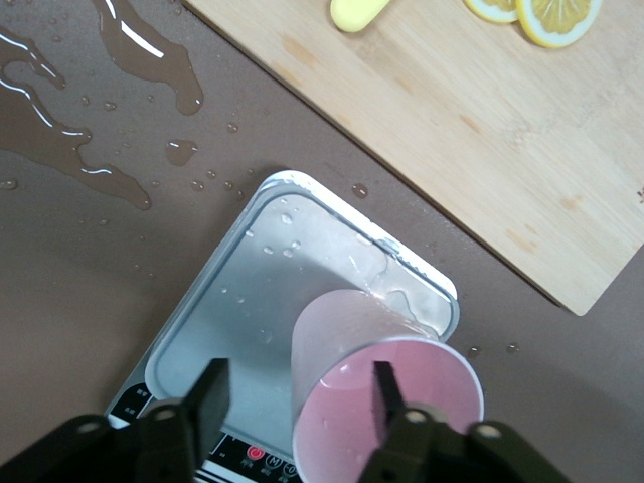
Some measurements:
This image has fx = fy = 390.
1. Estimate the distance between the camera and the kitchen scale at column 251, row 313. (in centimetres)
Roughly 21.4 cm
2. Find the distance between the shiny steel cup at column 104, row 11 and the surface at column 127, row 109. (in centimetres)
I don't see a shiny steel cup.
3. Find the pink cup. Give the pixel, then the depth in centimetres.
column 337, row 415, 18.5 cm
